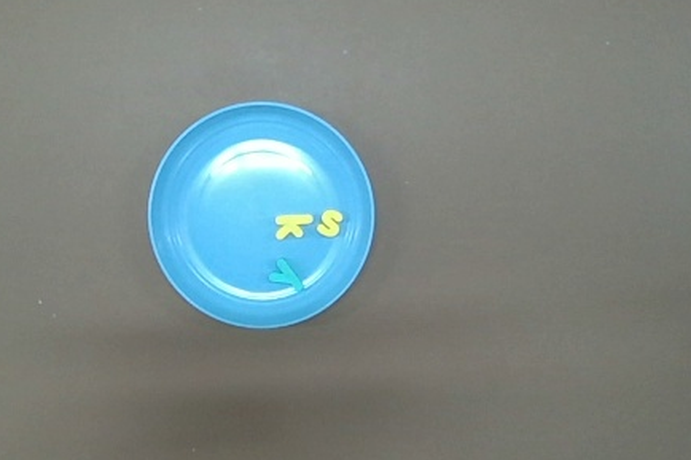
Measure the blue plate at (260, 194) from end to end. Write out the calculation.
Actual size ≈ 19.8 cm
Endpoints: (182, 295), (342, 135)
Apparent size = sqrt((342 - 182)^2 + (295 - 135)^2) = 226 px
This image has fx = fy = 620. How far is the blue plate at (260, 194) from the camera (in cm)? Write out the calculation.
Depth = focal length * actual size / apparent size = 620 * 19.8 / 226 = 54.3 cm
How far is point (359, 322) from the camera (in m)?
0.574
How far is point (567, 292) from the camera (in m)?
0.569
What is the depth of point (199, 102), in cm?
54.9
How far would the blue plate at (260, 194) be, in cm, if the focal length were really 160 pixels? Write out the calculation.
Depth = focal length * actual size / apparent size = 160 * 19.8 / 226 = 14.0 cm
